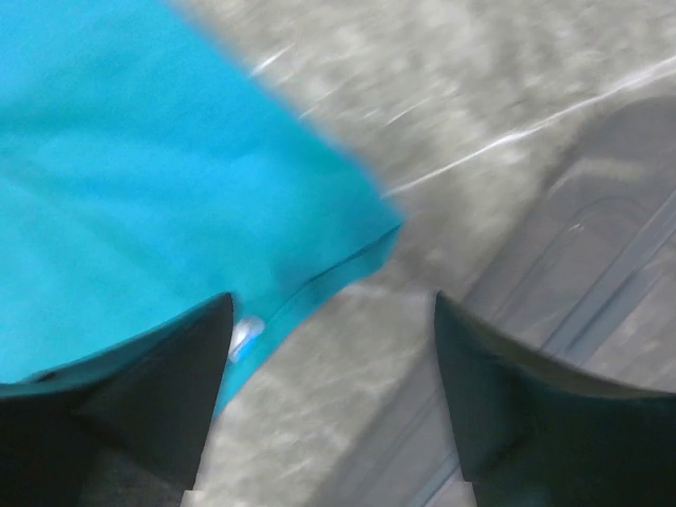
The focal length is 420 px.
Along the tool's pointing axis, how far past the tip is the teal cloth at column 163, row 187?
About 2.0 inches along the axis.
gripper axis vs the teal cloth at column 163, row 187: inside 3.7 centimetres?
no
